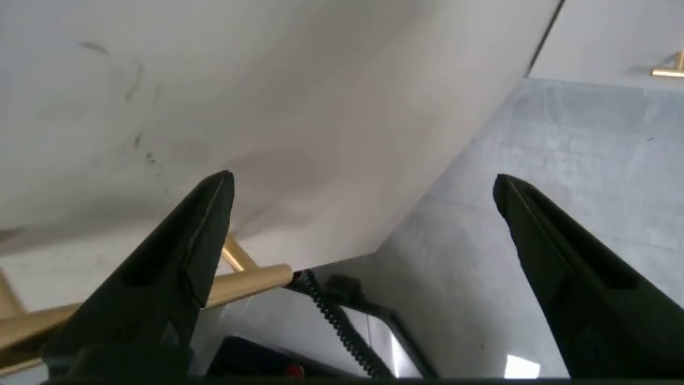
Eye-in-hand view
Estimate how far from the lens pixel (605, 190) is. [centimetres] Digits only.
63.5

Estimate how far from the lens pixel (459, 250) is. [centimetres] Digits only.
70.5

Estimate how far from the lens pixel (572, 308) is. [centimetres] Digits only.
8.8

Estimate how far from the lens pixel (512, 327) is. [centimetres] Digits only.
66.0

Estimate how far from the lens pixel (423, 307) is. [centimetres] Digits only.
71.6

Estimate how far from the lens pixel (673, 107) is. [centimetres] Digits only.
61.0

